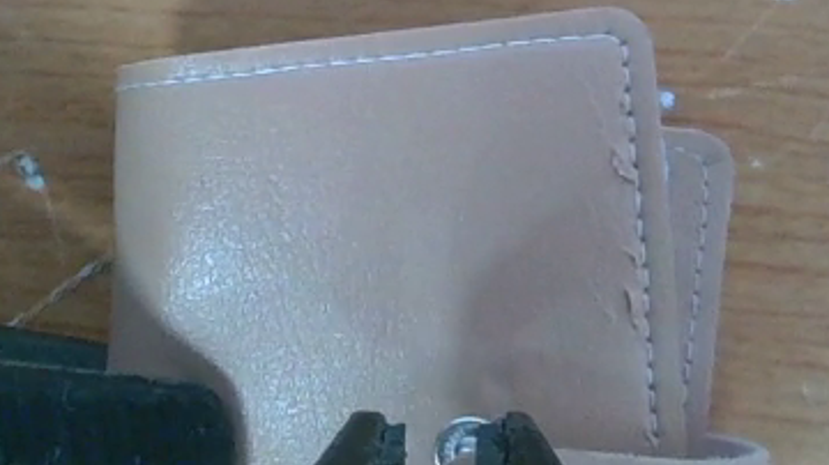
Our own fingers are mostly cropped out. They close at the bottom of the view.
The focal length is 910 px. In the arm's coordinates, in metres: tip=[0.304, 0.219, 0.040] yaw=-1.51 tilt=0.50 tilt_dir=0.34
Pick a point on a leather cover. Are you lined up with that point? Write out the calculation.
Leather cover: at (427, 226)
Where the gripper would land: (466, 412)
Offset right in the picture ≈ -0.005 m
Offset up in the picture ≈ 0.023 m
Picture right, in the arm's axes = (cos(yaw), sin(yaw)) = (cos(-1.51), sin(-1.51)) = (0.061, -0.998)
Picture up, in the arm's axes = (-sin(yaw), cos(yaw)) = (0.998, 0.061)
Move = offset right × picture right + offset up × picture up = -0.005 × (0.061, -0.998) + 0.023 × (0.998, 0.061) = (0.023, 0.006) m
Goal = tip + move = (0.304, 0.219) + (0.023, 0.006) = (0.327, 0.225) m
Length of the move = √(0.023² + 0.006²) = 0.024 m
Lined up (within 0.02 m)? 0.024 ≥ 0.02, so no
